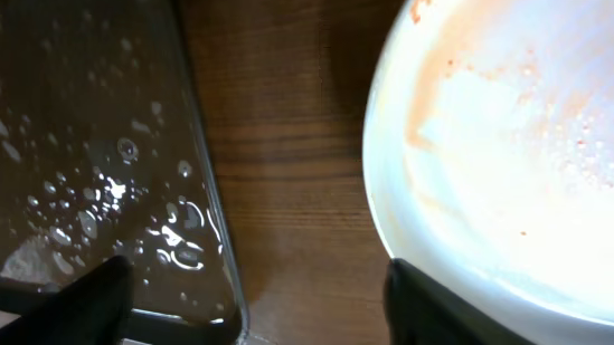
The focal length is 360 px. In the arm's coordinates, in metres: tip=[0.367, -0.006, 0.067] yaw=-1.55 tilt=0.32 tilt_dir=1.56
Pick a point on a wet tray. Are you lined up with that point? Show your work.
Wet tray: at (56, 171)
Where the gripper would land: (311, 155)
Gap right in the image ≈ -0.151 m
Gap up in the image ≈ -0.034 m
Image right, in the arm's axes = (cos(yaw), sin(yaw)) = (cos(-1.55), sin(-1.55)) = (0.021, -1.000)
Image up, in the arm's axes = (-sin(yaw), cos(yaw)) = (1.000, 0.021)
Move = gap right × image right + gap up × image up = -0.151 × (0.021, -1.000) + (-0.034) × (1.000, 0.021) = (-0.037, 0.150) m
Target = tip + move = (0.367, -0.006) + (-0.037, 0.150) = (0.330, 0.144) m
Distance to move = √((-0.037)² + 0.150²) = 0.154 m
Lined up (within 0.02 m)? 0.154 ≥ 0.02, so no
